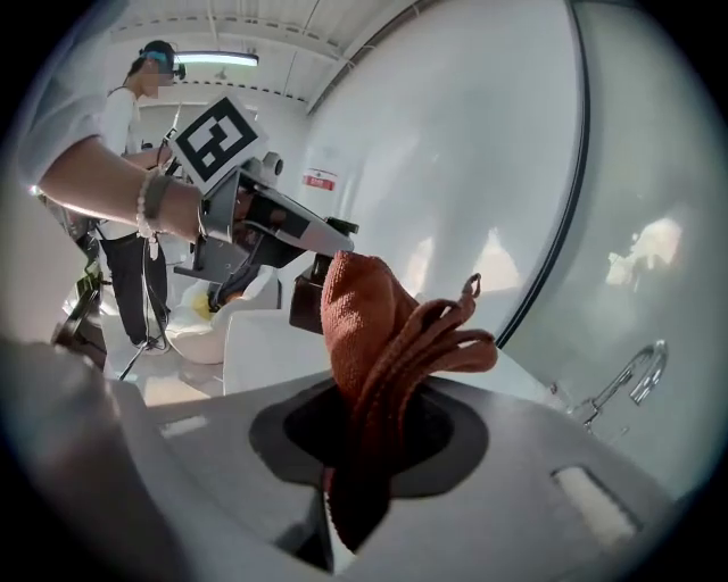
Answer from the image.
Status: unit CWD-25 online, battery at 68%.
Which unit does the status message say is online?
CWD-25
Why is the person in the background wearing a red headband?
The band on that person's head is blue, not red, and the photo doesn't show why they're wearing it.
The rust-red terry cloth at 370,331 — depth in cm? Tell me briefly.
Roughly 8.1 centimetres from the viewpoint.
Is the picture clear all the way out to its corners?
No, the corners are black.
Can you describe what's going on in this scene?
A wide fisheye view shows a reddish-brown cloth hanging near a dark opening in a grey surface, with a gripper-like device just behind it. On the left, a person with a blurred face and something strapped to their head stands in a bright white room, and an arm wearing bracelets reaches in beside a black-and-white square marker. A curved metal faucet is visible on the right.
